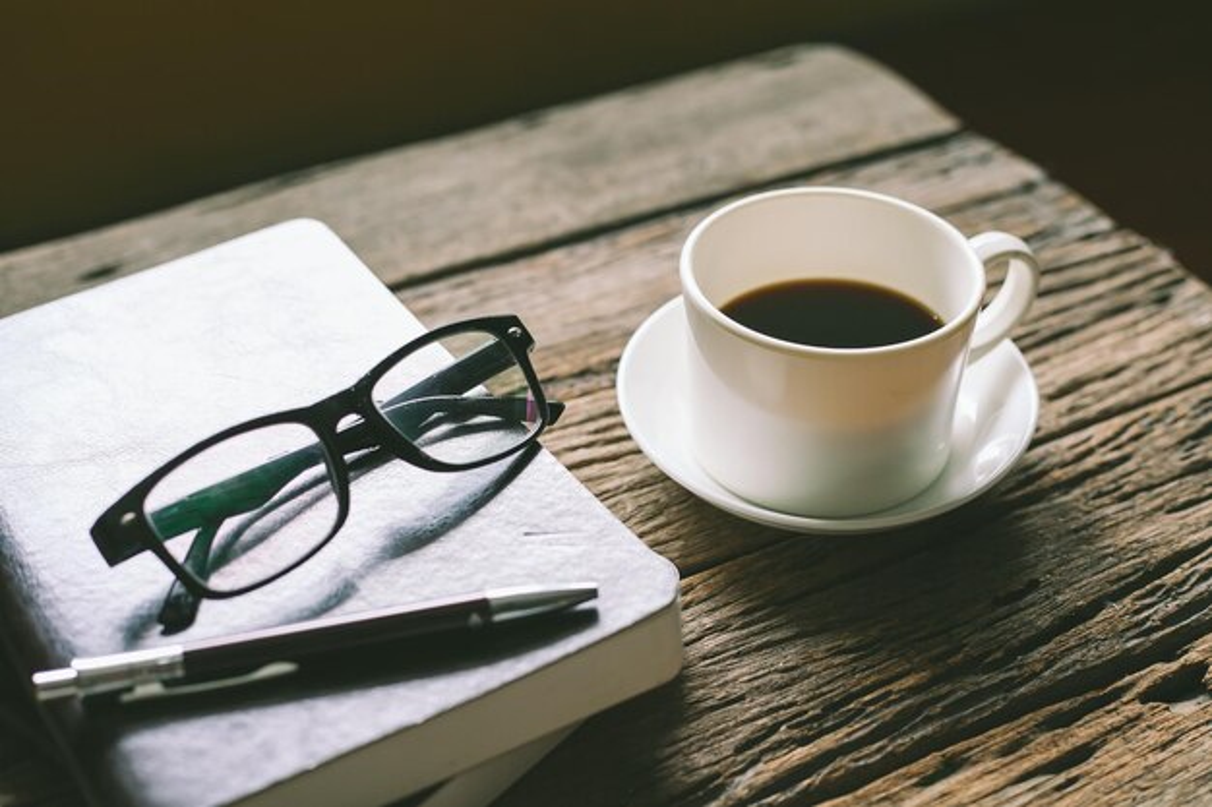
The white coffee cup — how wide is it in reality? Measure in inches. Digits only.
Answer:
3.9
width of the black pen barrel? Measure in inches. Digits only.
Answer:
0.3
In the real world, how wide is the pen? Measure in inches. Digits only.
Answer:
0.4
Measure the straight-line distance from the pen at (301, 641) to the eyeglasses at (316, 448). Measure in inches. Digits only.
Answer:
3.1
please estimate depth for the black pen barrel
Measure in inches. Digits only.
Answer:
19.2
